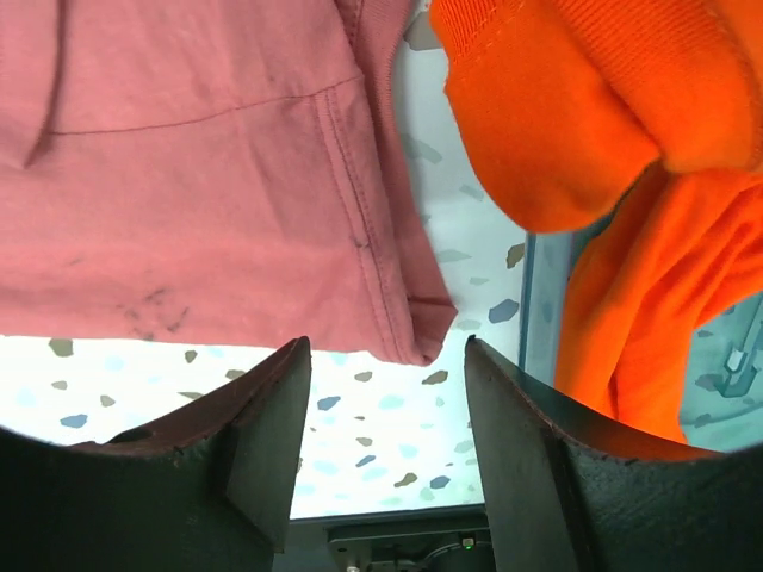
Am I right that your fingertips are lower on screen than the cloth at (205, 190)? yes
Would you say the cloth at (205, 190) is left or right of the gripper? left
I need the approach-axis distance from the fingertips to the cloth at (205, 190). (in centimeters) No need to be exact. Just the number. 7
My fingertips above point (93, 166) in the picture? no
